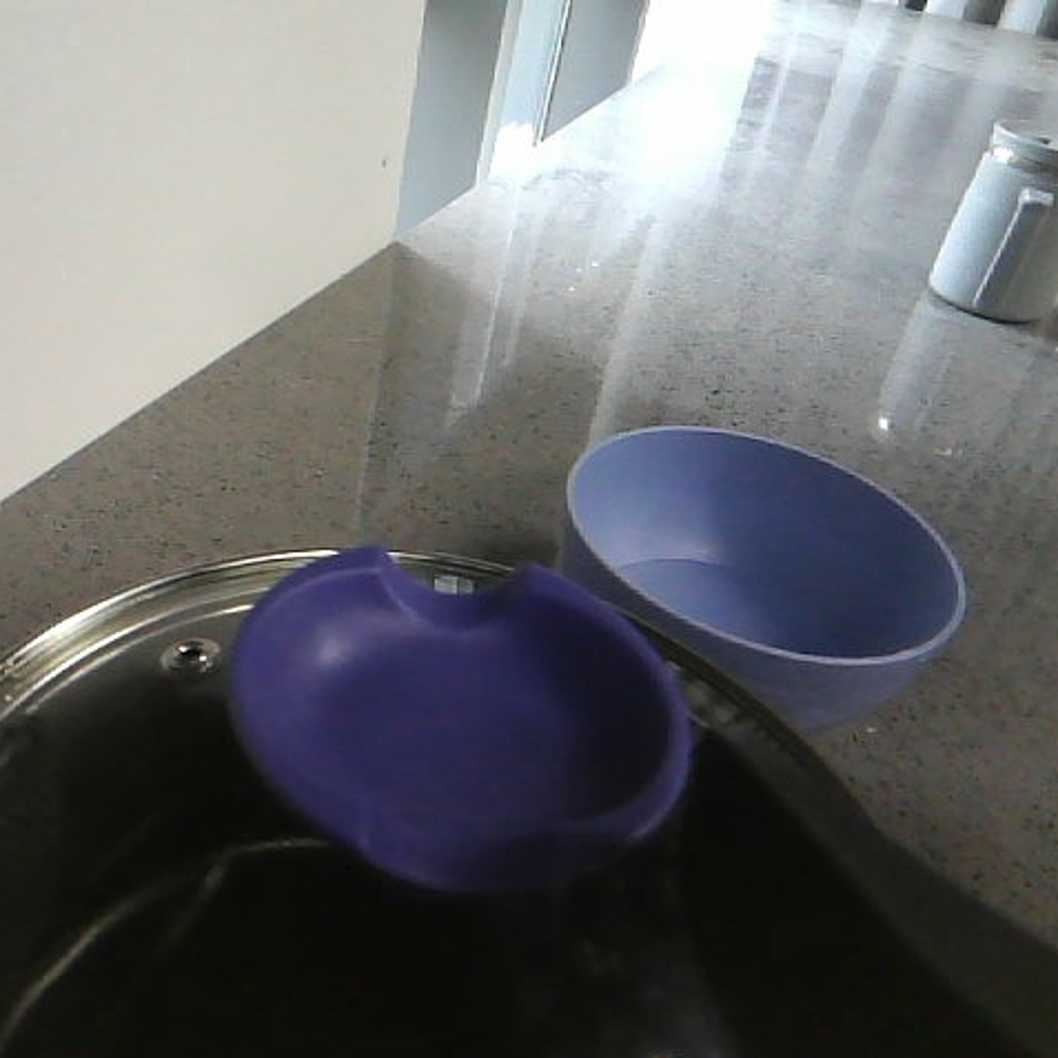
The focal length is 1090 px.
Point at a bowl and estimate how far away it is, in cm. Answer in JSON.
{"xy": [770, 568], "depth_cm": 49.1}
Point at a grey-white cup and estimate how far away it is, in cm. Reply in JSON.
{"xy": [1014, 211], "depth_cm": 78.1}
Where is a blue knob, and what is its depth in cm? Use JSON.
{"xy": [460, 708], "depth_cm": 15.4}
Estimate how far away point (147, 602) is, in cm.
22.5
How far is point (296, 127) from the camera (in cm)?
60.7
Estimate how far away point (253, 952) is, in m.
0.23
